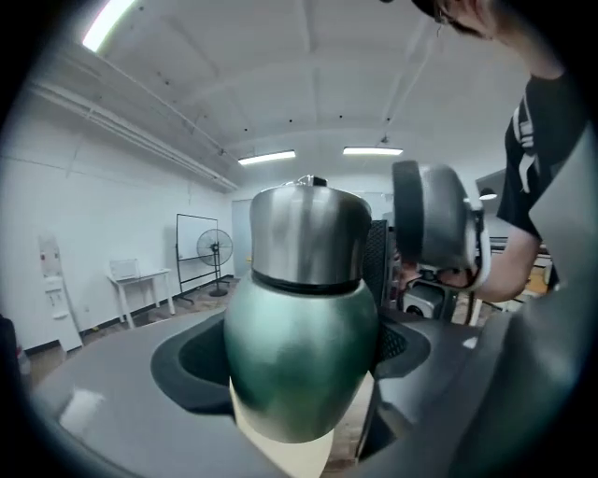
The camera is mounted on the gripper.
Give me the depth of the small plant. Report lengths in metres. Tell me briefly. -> This image doesn't seem to have a small plant in it.
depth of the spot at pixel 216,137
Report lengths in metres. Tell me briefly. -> The spot at pixel 216,137 has a depth from the camera of 2.68 metres.
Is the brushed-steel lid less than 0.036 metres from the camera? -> No.
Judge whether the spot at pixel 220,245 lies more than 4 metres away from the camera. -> No.
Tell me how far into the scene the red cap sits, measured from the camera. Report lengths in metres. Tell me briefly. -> I'd need a view that shows the red cap, and this one doesn't.
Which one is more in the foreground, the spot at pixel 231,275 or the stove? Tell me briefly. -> No stove in view, so I can't say.
